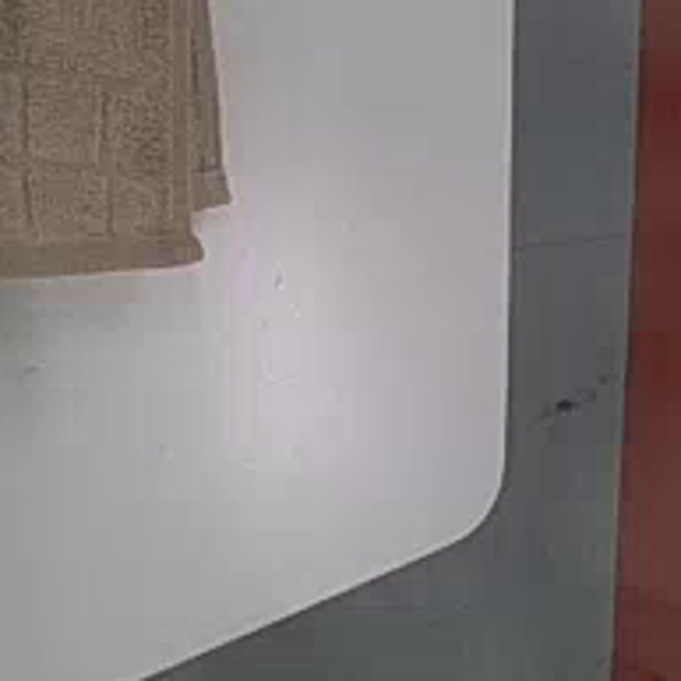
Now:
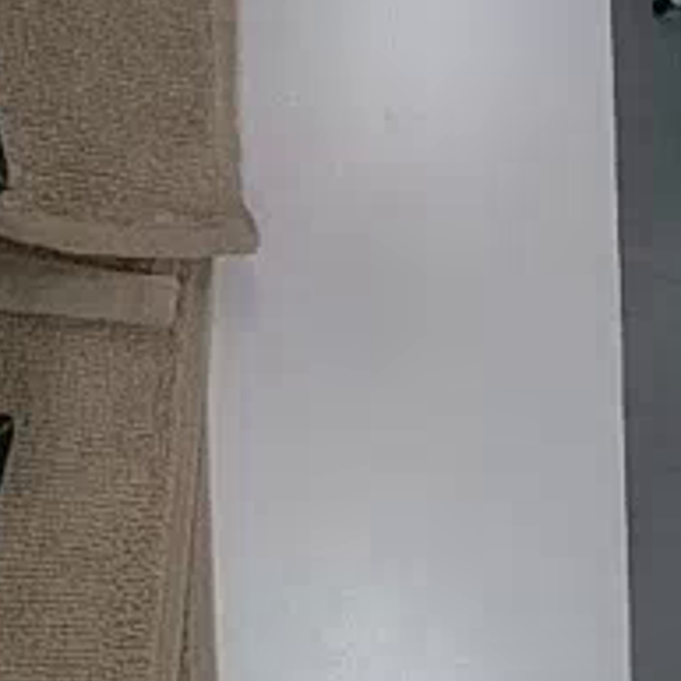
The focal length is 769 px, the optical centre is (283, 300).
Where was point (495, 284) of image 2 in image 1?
out of view
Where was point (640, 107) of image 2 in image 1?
out of view
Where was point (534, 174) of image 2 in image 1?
out of view
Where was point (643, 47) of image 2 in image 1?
out of view
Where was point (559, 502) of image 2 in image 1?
out of view
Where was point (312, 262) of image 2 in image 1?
out of view
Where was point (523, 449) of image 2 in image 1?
out of view
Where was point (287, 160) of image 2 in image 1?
out of view
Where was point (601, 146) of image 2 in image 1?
out of view
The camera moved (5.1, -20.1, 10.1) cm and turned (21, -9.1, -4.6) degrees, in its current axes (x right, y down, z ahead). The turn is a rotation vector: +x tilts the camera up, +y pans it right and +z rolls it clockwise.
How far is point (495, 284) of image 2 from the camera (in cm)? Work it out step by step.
Same point in image 1: out of view, so can't triangulate
Depth ≈ 31.7 cm
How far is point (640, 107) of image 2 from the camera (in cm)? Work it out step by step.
Same point in image 1: out of view, so can't triangulate
Depth ≈ 168.0 cm
